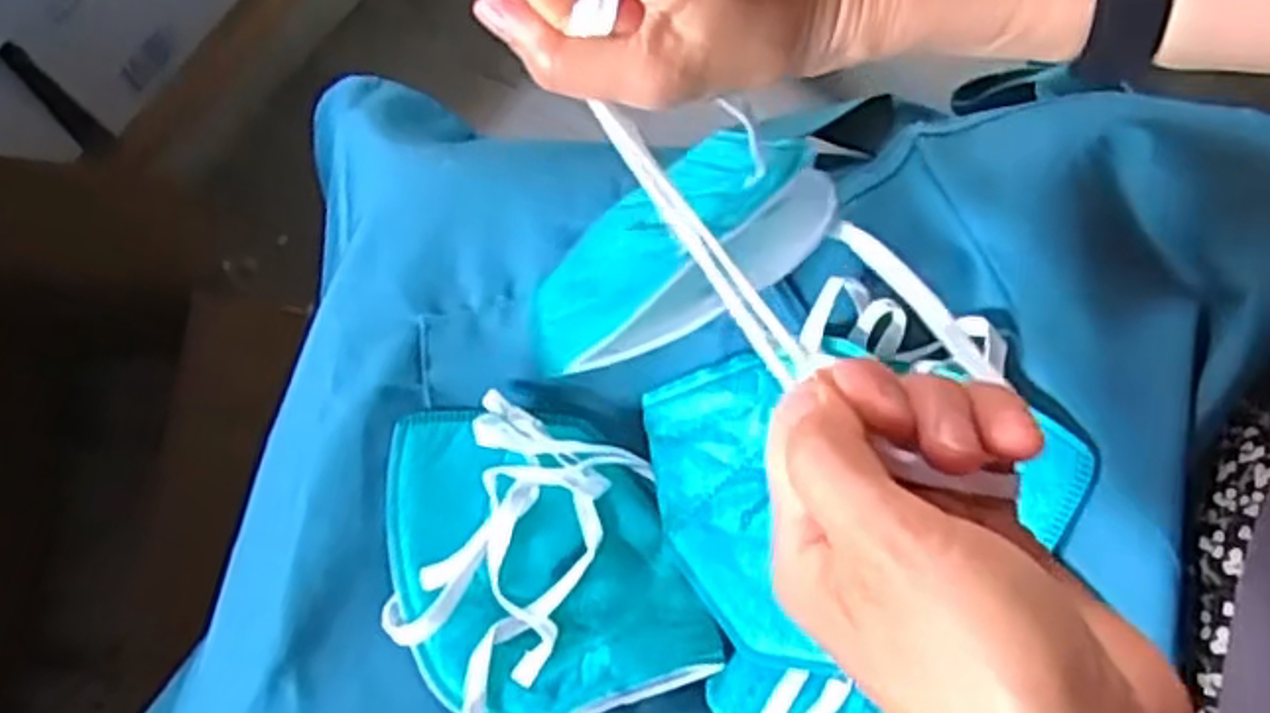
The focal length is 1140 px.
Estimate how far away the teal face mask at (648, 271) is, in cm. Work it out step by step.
Endpoints: (537, 355), (830, 178)
Physical span ≈ 11.9 cm
Span in the image = √((830 - 537)² + (355 - 178)²) = 342 px
Distance = focal length × physical span / span in the image = 1140 × 11.9 / 342 = 39.7 cm
